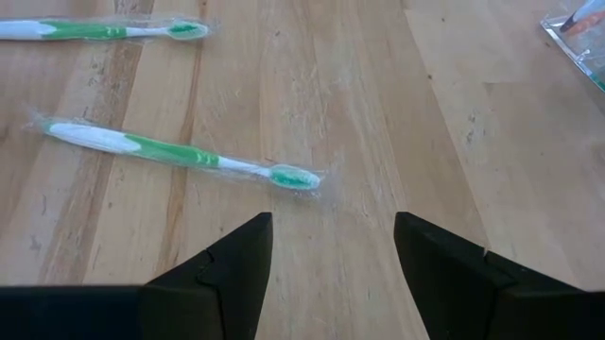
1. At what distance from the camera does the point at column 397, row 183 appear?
20.3 cm, roughly.
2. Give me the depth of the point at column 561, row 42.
Close to 28.8 cm.
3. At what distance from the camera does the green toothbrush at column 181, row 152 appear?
Close to 19.6 cm.
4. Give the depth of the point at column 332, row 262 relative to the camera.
The point at column 332, row 262 sits about 17.5 cm away.
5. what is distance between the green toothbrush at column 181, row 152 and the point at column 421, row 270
16.2 cm
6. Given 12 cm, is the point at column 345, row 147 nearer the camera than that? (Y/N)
N
